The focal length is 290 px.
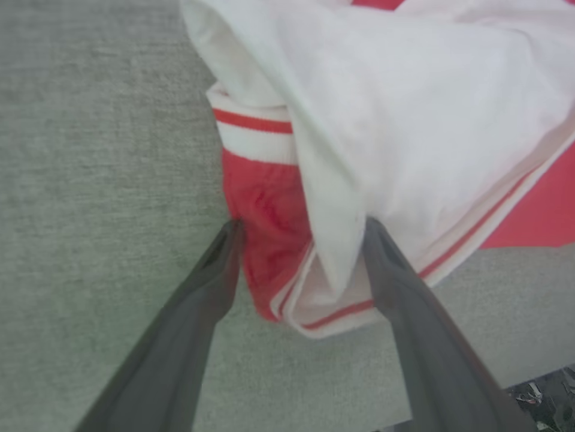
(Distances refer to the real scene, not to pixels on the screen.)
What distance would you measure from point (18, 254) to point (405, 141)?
0.14m

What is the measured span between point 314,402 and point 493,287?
0.10 m

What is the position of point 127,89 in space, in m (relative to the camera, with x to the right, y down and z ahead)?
(-0.050, -0.040, 0.094)

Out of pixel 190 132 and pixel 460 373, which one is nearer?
pixel 460 373

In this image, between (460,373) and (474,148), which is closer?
(460,373)

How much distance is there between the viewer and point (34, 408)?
0.354 ft

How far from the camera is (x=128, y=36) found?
0.09 m

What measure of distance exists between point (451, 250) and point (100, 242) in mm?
132

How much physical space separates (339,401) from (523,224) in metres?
0.12

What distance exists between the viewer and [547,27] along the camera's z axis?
0.11 metres

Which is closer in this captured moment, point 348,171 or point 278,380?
point 348,171

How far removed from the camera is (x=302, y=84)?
3.66 inches

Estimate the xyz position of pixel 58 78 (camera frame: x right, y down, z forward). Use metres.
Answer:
(-0.069, -0.042, 0.091)

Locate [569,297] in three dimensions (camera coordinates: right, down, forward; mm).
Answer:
(156, 46, 146)

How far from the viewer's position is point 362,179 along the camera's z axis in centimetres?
10.4

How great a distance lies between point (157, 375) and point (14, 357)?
80 millimetres

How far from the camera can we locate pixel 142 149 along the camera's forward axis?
9.7 cm

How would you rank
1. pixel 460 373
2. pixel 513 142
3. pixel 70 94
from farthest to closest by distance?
pixel 513 142 > pixel 70 94 > pixel 460 373

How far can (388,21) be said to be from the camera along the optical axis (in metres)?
0.10

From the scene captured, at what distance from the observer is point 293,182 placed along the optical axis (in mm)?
103

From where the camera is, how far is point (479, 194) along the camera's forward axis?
117 millimetres

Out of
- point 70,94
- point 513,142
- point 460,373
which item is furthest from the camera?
point 513,142

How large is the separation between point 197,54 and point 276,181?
0.05 m
